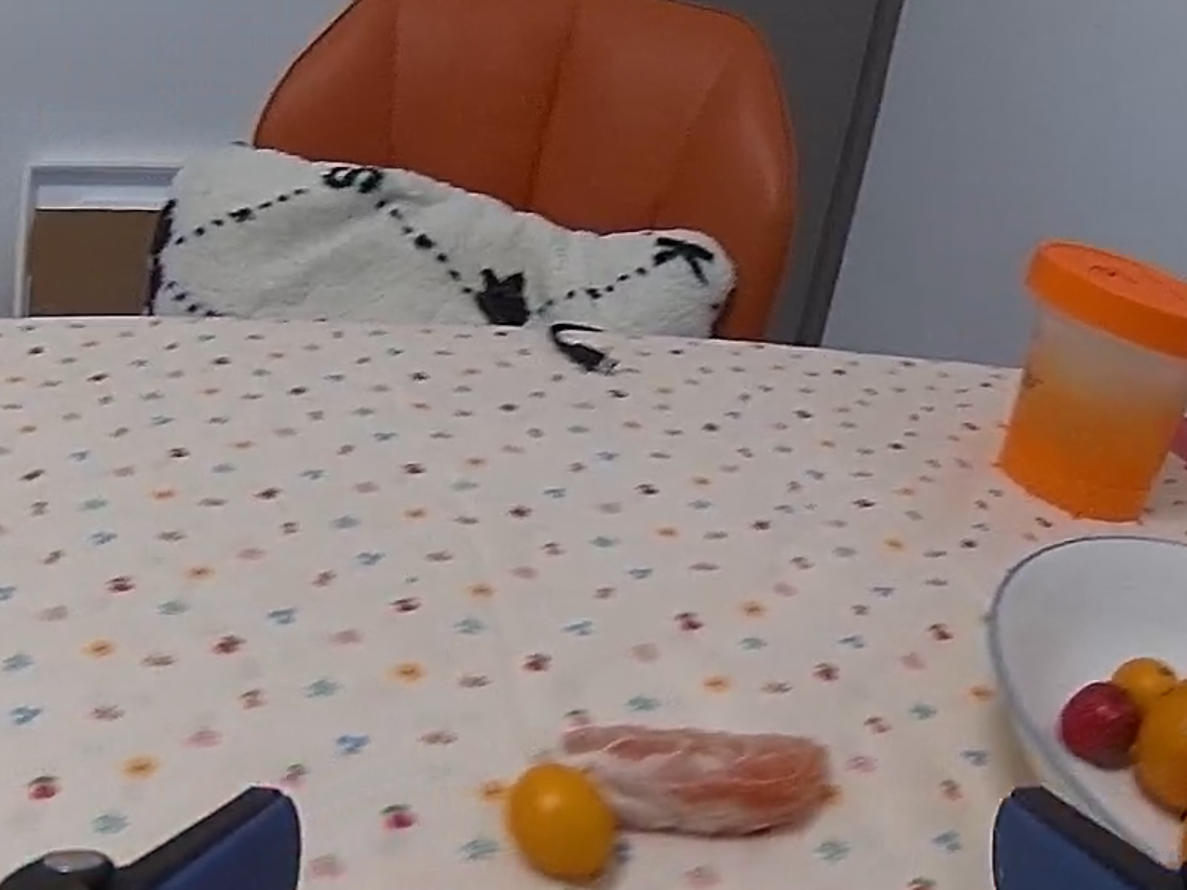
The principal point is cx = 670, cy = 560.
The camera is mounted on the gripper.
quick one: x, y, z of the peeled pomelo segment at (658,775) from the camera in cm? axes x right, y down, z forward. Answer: (0.1, 5.6, 25.8)
